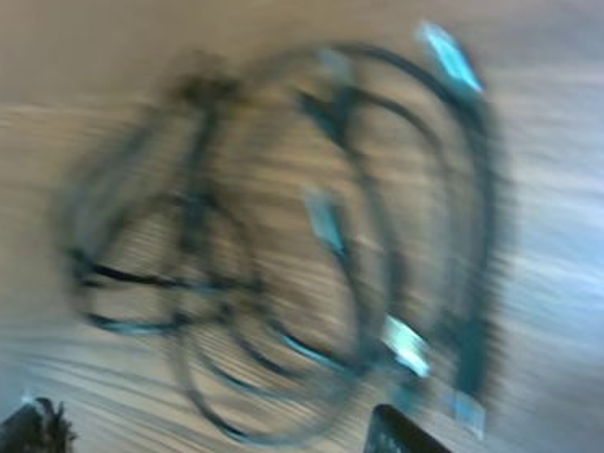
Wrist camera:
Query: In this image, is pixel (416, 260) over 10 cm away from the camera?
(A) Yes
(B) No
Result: A
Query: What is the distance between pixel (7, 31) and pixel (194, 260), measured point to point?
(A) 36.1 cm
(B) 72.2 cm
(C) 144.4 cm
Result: A
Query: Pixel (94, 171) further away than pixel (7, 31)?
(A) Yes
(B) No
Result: B
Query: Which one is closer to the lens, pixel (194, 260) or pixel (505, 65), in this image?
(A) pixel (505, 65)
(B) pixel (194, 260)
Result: A
